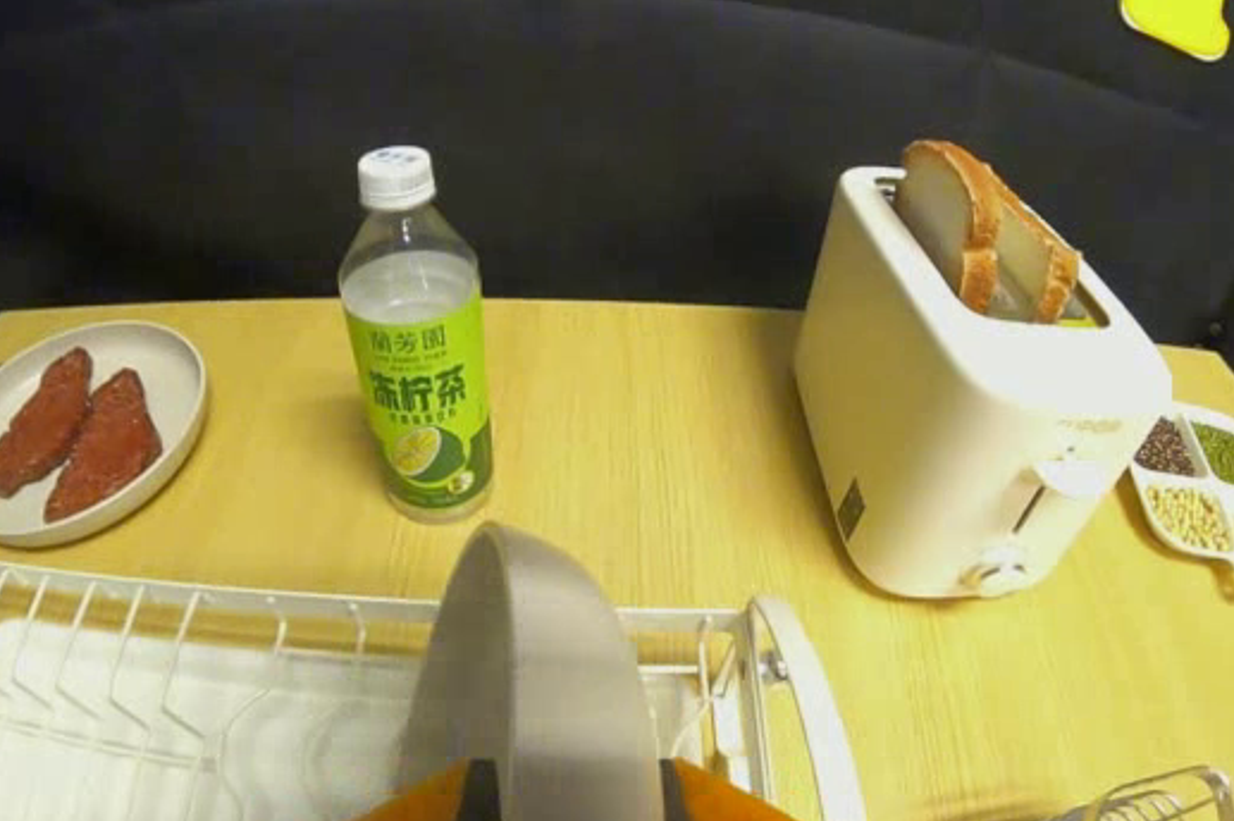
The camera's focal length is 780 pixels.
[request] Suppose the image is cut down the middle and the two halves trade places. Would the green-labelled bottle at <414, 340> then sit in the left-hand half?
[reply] no
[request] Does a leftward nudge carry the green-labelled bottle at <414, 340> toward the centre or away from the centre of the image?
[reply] away from the centre
